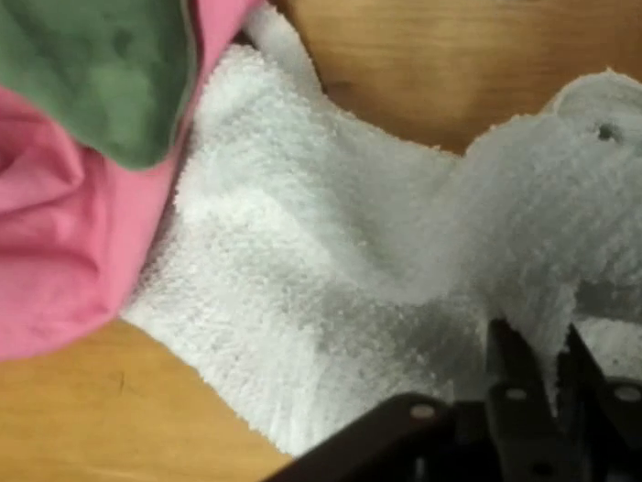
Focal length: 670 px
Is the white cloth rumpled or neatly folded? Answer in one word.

Rumpled

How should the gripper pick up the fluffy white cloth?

Pinch a raised fold gently and lift slowly so the fabric doesn't snag.

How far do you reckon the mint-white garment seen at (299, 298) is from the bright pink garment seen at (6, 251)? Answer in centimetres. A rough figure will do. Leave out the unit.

14

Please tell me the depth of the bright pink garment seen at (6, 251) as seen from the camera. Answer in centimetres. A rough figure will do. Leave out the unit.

27

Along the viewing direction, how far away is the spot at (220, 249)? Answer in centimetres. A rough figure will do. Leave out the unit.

21

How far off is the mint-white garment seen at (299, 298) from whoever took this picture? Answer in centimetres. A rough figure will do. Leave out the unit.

19

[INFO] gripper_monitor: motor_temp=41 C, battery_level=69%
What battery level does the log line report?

69%

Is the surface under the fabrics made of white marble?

No, it looks like brown wood.

